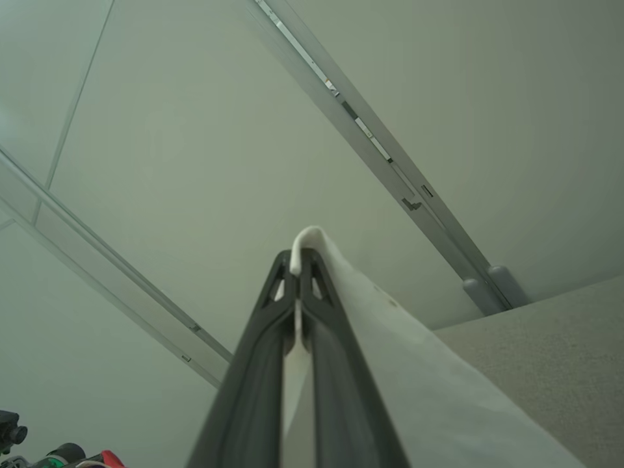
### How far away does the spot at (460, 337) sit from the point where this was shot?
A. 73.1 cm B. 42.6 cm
B

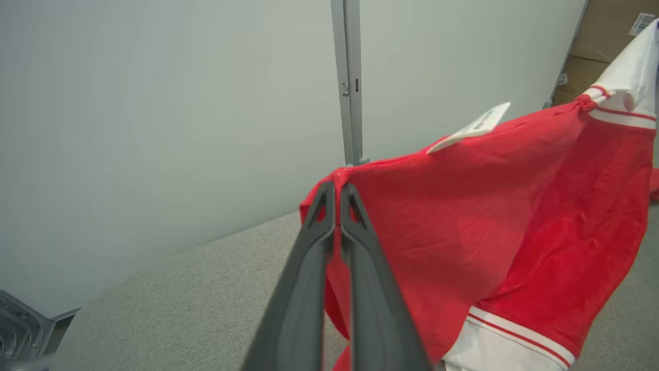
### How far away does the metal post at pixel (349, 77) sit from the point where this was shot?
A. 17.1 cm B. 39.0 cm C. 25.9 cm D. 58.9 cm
D

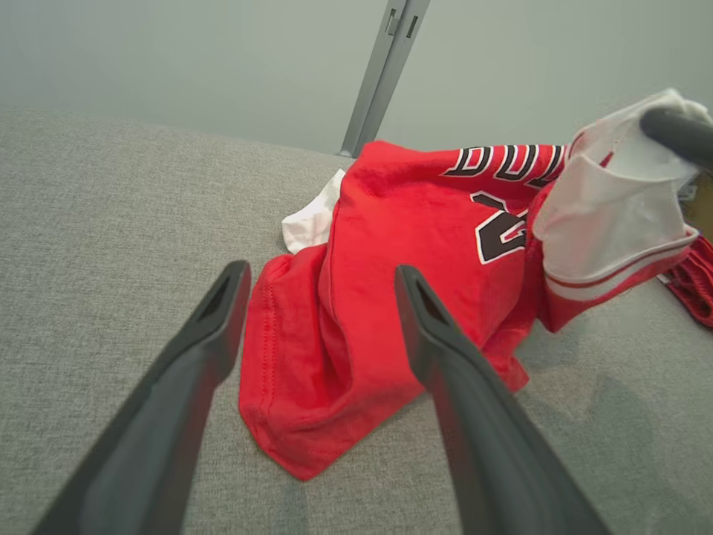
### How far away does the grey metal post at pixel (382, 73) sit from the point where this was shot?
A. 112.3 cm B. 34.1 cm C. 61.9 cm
C

